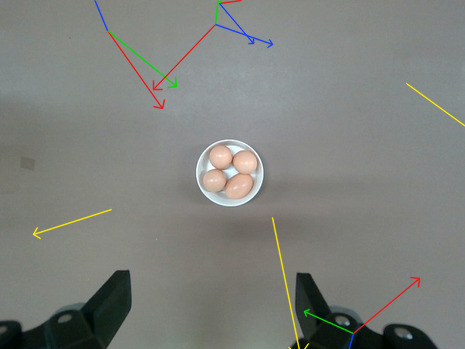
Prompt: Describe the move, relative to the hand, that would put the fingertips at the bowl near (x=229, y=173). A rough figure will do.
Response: right by 1 cm / up by 2 cm / forward by 36 cm

